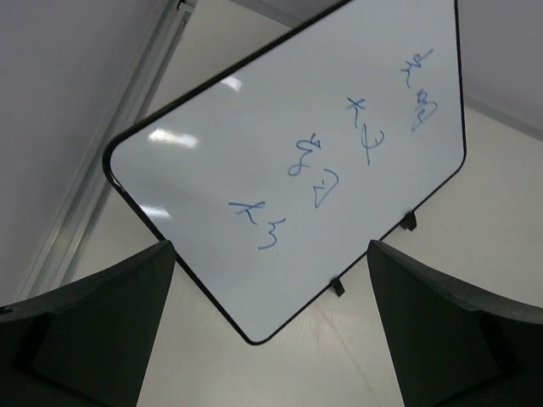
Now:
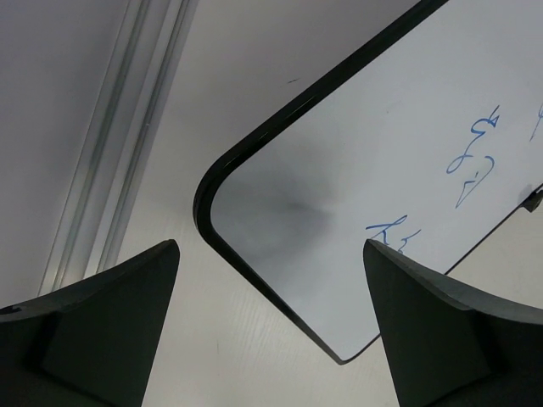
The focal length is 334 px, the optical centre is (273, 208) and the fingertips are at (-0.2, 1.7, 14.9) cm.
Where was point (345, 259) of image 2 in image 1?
[220, 227]
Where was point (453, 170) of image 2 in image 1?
[295, 173]
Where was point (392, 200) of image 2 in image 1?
[246, 186]
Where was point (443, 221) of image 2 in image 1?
[307, 217]
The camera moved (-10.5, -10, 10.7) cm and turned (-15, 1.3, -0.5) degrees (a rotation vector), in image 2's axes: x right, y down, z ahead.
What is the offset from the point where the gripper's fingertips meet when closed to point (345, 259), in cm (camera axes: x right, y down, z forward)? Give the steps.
Same point in image 1: (220, 227)
Lens distortion: small
With the camera's turn undone = (220, 227) rotated by (15, -1.3, 0.5) degrees = (211, 138)
Disparity in x = 211 - 345 = -134 px
Pixels from centre = 211 - 273 = -62 px
Depth = (focal length * move right - pixels from centre * move ahead) / disparity = (334 * (-10.5) - (-62) * 10.7) / (-134) = (-3507 - (-663.4)) / (-134) = -2843.6 / (-134) = 21.2 cm
Right of the camera = (x - centre x) * depth / focal length = (345 - 273) * 21.2 / 334 = 4.6 cm
Down from the camera = (y - centre y) * depth / focal length = (259 - 208) * 21.2 / 334 = 3.2 cm
From the fingertips = (right, down, depth) - fingertips = (4.6, 3.2, 21.2) - (-0.2, 1.7, 14.9) = (4.8, 1.5, 6.3) cm
Between the fingers? no
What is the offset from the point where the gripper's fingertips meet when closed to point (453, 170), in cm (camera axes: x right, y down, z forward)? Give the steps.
Same point in image 1: (295, 173)
Lens distortion: small
With the camera's turn undone = (295, 173) rotated by (15, -1.3, 0.5) degrees = (289, 80)
Disparity in x = 289 - 453 = -164 px
Pixels from centre = 289 - 273 = 16 px
Depth = (focal length * move right - pixels from centre * move ahead) / disparity = (334 * (-10.5) - 16 * 10.7) / (-164) = (-3507 - 171.2) / (-164) = -3678.2 / (-164) = 22.4 cm
Right of the camera = (x - centre x) * depth / focal length = (453 - 273) * 22.4 / 334 = 12.1 cm
Down from the camera = (y - centre y) * depth / focal length = (170 - 208) * 22.4 / 334 = -2.5 cm
From the fingertips = (right, down, depth) - fingertips = (12.1, -2.5, 22.4) - (-0.2, 1.7, 14.9) = (12.3, -4.2, 7.5) cm
Between the fingers? no
